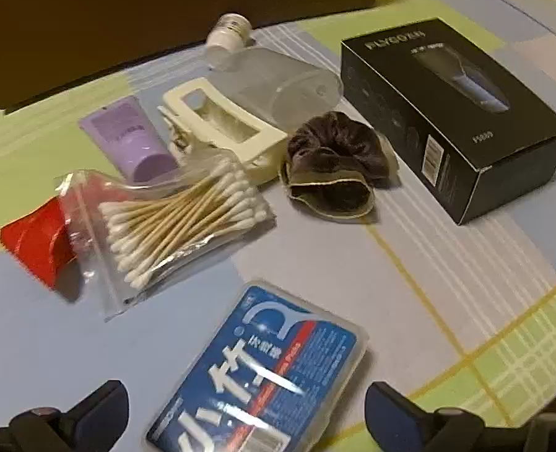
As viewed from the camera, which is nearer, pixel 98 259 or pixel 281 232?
pixel 98 259

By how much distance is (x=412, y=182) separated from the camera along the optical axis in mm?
254

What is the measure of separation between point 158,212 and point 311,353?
102 mm

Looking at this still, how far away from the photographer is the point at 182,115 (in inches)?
10.12

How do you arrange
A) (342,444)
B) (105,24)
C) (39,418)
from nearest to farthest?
1. (39,418)
2. (342,444)
3. (105,24)

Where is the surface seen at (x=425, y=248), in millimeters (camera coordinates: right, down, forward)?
(75, 10, 226)

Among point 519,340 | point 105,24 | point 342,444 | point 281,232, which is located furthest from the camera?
point 105,24

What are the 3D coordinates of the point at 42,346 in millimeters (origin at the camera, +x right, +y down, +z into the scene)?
(-118, 58, 204)

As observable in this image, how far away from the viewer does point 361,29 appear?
35.7cm

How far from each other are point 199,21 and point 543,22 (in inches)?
12.87

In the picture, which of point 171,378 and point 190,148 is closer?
point 171,378

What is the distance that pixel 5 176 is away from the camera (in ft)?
0.926

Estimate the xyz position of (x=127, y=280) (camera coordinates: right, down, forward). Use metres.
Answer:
(-0.072, 0.025, 0.214)

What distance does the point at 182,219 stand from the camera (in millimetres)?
219

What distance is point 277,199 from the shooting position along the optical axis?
0.250 m

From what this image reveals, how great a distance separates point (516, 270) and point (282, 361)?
13.4cm

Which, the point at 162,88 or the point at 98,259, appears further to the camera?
the point at 162,88

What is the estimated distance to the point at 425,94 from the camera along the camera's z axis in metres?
0.232

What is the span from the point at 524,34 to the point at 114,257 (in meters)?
0.388

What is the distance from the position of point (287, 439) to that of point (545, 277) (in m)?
0.158

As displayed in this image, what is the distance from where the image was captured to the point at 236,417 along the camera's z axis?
0.153 metres

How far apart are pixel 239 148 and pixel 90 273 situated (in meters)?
0.101

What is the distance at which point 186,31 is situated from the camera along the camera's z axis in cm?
34.1
